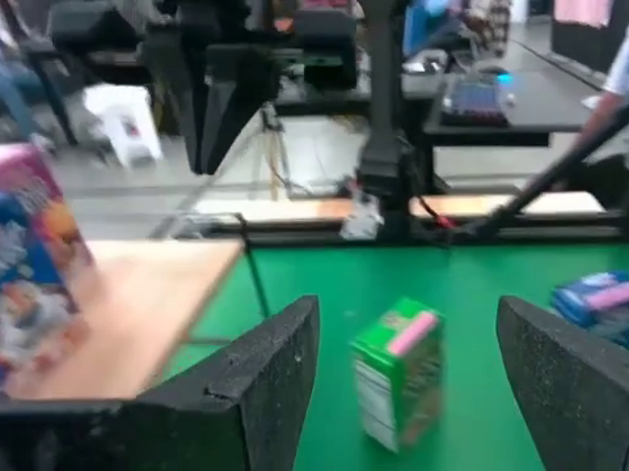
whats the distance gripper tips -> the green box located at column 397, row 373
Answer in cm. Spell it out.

Twenty-three centimetres.

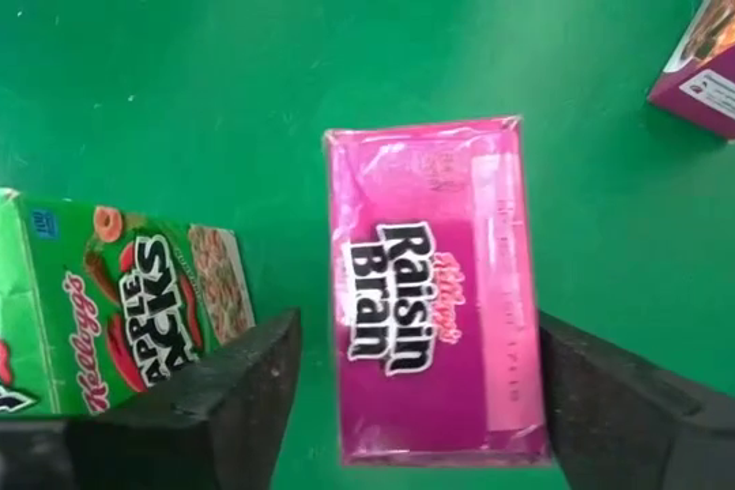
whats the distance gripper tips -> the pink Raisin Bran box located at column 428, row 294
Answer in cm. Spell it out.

Three centimetres.

